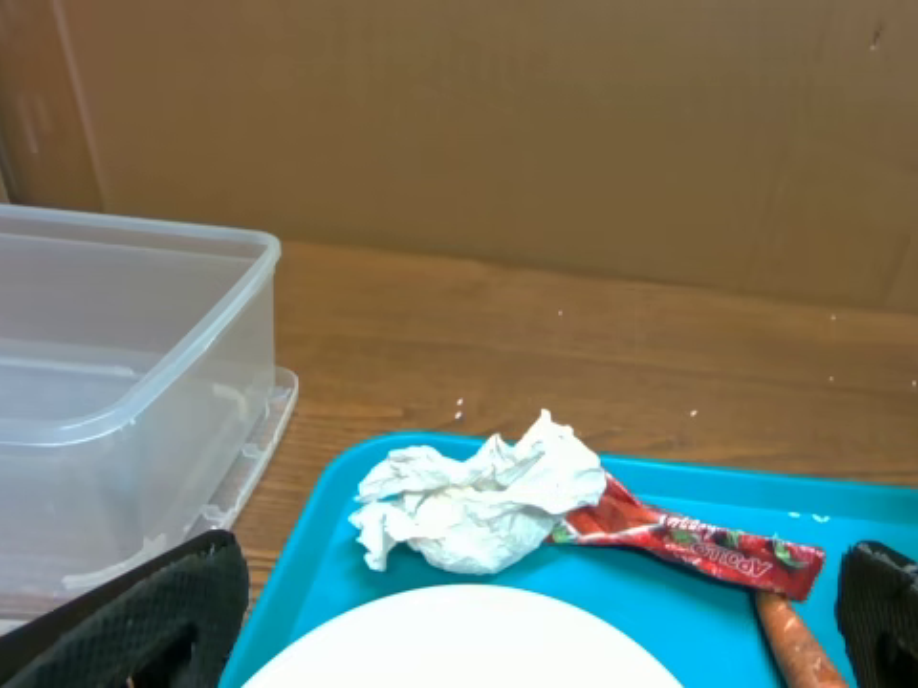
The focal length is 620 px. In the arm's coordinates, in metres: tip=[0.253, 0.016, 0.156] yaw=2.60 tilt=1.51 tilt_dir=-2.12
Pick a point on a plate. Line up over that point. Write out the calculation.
Plate: at (488, 641)
Spot straight below the gripper: below the image
Offset right in the image ~ -0.003 m
Offset up in the image ~ 0.090 m
Image right, in the arm's axes = (cos(yaw), sin(yaw)) = (cos(2.60), sin(2.60)) = (-0.857, 0.516)
Image up, in the arm's axes = (-sin(yaw), cos(yaw)) = (-0.516, -0.857)
Move = offset right * image right + offset up * image up = -0.003 * (-0.857, 0.516) + 0.090 * (-0.516, -0.857) = (-0.044, -0.079) m
Goal = tip + move = (0.253, 0.016) + (-0.044, -0.079) = (0.209, -0.063) m
Length of the move = sqrt((-0.044)**2 + (-0.079)**2) = 0.090 m
Lined up to begin with (within 0.02 m)? 0.090 >= 0.02, so no
